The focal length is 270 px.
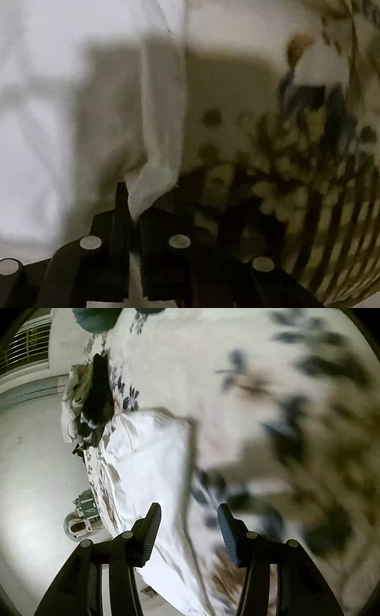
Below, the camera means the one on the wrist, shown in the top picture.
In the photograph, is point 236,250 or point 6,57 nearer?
point 6,57

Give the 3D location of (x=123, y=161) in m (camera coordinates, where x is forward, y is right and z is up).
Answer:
(0.103, -0.026, -0.003)

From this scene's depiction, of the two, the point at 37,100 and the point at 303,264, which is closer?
the point at 37,100

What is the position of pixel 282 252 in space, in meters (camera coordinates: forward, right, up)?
(0.134, 0.053, -0.054)

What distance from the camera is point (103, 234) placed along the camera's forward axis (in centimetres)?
8.2

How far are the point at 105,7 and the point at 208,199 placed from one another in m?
0.093

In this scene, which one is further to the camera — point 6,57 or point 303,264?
point 303,264

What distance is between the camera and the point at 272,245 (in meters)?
0.131

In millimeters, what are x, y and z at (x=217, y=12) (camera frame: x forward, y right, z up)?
(101, 14, 59)

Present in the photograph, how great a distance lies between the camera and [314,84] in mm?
124

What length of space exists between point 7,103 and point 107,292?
78mm

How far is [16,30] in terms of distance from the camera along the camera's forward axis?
0.078 metres

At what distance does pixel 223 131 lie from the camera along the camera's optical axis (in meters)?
0.114

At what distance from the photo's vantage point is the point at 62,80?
91mm

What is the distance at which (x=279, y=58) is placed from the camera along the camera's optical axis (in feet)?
0.376

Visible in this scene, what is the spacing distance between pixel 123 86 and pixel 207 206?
6.3 cm

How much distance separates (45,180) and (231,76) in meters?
0.089

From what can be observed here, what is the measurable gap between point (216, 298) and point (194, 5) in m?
0.104

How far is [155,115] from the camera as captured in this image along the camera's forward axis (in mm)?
101

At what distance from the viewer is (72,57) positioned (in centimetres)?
9.1
